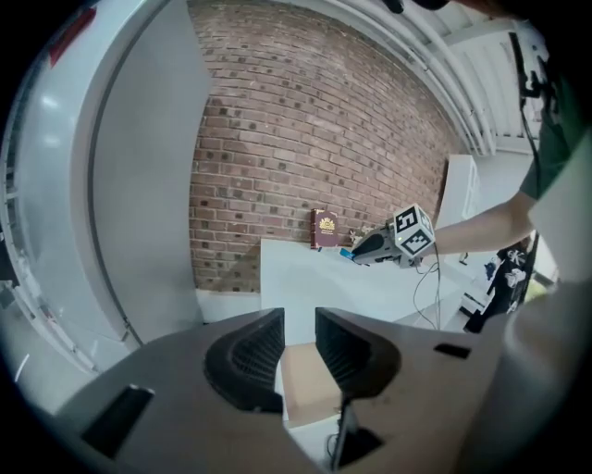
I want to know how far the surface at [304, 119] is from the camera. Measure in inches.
about 24.0 in

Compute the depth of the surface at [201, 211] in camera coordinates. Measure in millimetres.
about 637 mm

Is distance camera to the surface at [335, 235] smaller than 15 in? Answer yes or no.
no

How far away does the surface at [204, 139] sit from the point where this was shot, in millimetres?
about 522 mm

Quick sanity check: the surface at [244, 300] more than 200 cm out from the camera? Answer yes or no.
no

